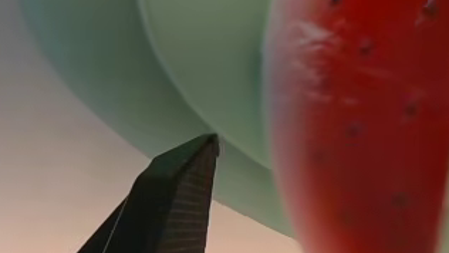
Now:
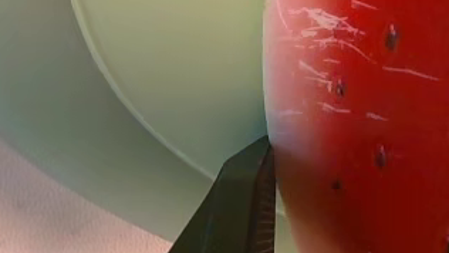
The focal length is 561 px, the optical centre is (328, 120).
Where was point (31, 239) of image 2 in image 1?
[59, 170]
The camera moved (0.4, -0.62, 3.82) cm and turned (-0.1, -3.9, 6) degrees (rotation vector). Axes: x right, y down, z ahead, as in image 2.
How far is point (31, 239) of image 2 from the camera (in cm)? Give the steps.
Same point in image 1: (59, 170)
Lens distortion: small
Without the rotation = (59, 170) rotated by (0.1, 3.9, -6) degrees = (111, 193)
Parallax in x = 111 - 31 = 80 px
Pixels from centre = 111 - 328 = -217 px
Depth = (focal length * move right - pixels from centre * move ahead) / parallax = (561 * 0.4 - (-217) * 3.82) / 80 = (224.4 - (-828.94)) / 80 = 1053.34 / 80 = 13.2 cm
